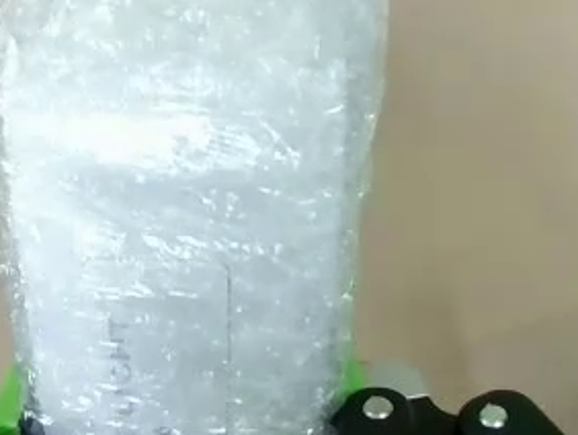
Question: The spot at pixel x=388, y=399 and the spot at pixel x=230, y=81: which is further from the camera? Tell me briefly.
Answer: The spot at pixel x=388, y=399 sits farther back.

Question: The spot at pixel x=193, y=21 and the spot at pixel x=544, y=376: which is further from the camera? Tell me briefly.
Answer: The spot at pixel x=544, y=376 sits farther back.

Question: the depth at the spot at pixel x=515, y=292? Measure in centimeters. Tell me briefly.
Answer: Close to 46.0 cm.

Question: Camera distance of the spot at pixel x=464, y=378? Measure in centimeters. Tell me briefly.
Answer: Its depth is about 48.4 cm.

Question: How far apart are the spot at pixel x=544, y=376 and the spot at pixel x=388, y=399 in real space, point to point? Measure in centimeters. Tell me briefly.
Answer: It comes to 40.9 cm.

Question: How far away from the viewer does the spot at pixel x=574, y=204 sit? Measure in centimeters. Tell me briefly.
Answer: Roughly 43.6 cm.

